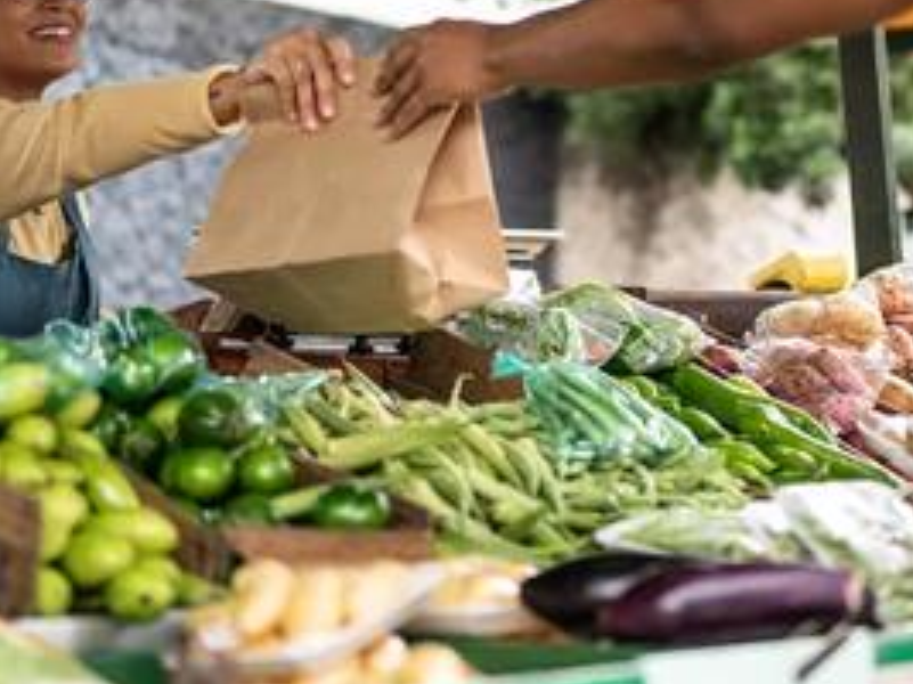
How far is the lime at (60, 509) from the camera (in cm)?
232.8
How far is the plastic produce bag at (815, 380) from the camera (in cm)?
425.4
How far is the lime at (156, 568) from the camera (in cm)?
233.2
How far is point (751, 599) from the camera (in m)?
2.19
